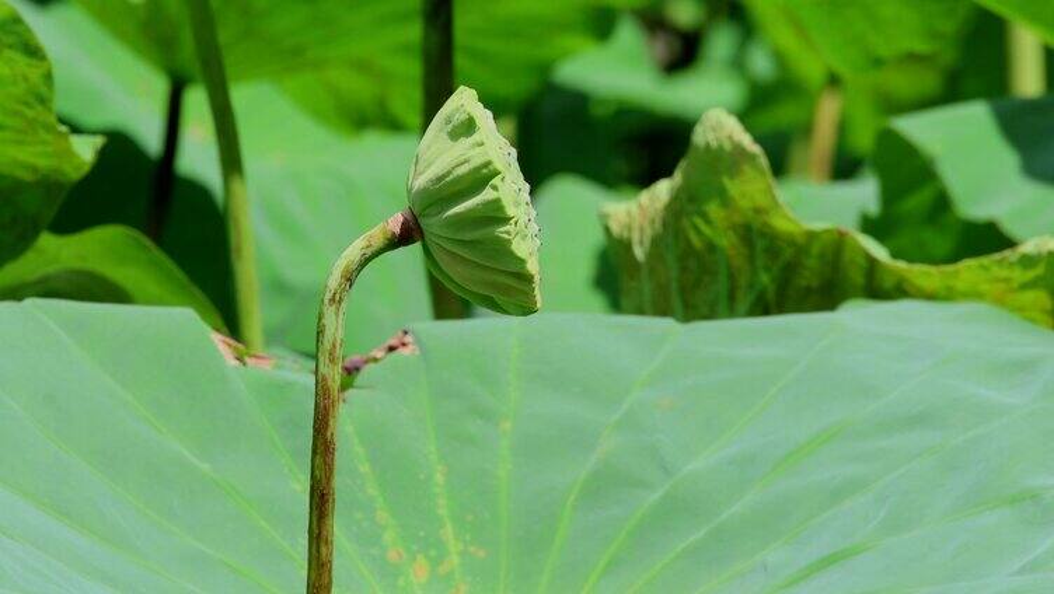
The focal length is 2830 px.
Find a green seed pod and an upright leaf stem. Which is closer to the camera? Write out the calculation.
Green seed pod: at (474, 208), depth ~ 106.0 cm
Upright leaf stem: at (166, 163), depth ~ 163.5 cm
Compare the depths: 106.0 < 163.5
Closer to the camera: green seed pod
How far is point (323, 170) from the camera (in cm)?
187.2
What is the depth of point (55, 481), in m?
1.166
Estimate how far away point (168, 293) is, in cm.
147.2
